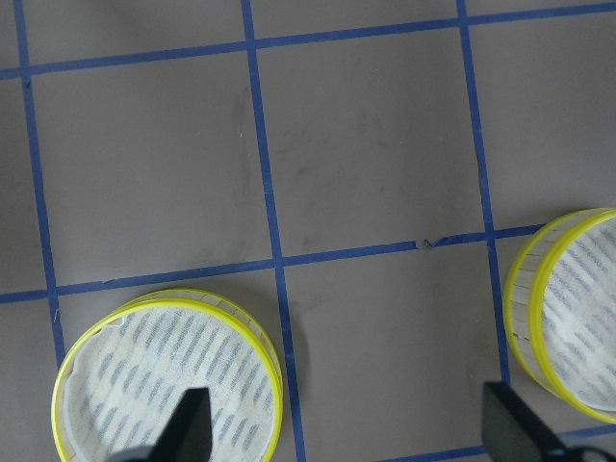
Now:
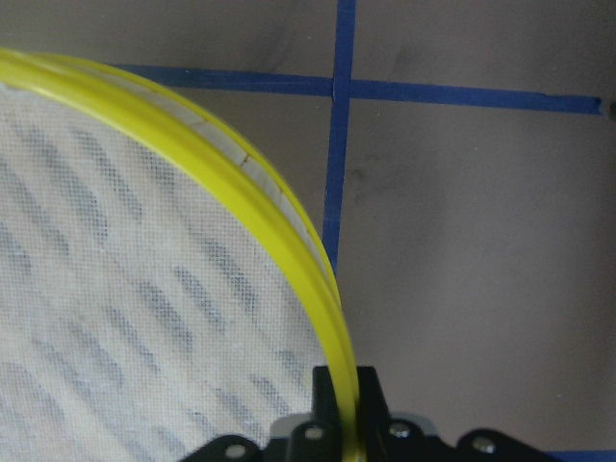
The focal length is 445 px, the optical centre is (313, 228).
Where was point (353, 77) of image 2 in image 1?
[283, 255]
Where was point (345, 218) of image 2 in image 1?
[293, 328]
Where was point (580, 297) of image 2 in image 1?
[440, 349]
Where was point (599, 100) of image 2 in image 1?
[415, 241]
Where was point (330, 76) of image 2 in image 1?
[271, 258]
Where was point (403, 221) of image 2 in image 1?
[325, 324]
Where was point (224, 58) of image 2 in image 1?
[218, 259]
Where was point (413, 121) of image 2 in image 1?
[318, 271]
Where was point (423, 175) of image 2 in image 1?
[330, 297]
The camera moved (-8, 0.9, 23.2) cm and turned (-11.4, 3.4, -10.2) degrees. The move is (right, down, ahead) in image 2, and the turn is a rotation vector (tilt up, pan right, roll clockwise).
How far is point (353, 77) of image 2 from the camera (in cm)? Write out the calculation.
Same point in image 1: (283, 255)
Lens distortion: small
With the camera's turn undone = (283, 255) rotated by (11.4, -3.4, 10.2) degrees = (260, 158)
Disparity in x = 260 - 353 = -93 px
Pixels from centre = 260 - 313 = -53 px
Depth = (focal length * move right - pixels from centre * move ahead) / disparity = (445 * (-8) - (-53) * 23.2) / (-93) = (-3560 - (-1229.6)) / (-93) = -2330.4 / (-93) = 25.1 cm
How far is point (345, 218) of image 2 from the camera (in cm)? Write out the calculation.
Same point in image 1: (293, 328)
Lens distortion: small
With the camera's turn undone = (293, 328) rotated by (11.4, -3.4, 10.2) degrees = (258, 231)
Disparity in x = 258 - 345 = -87 px
Pixels from centre = 258 - 313 = -55 px
Depth = (focal length * move right - pixels from centre * move ahead) / disparity = (445 * (-8) - (-55) * 23.2) / (-87) = (-3560 - (-1276)) / (-87) = -2284 / (-87) = 26.3 cm
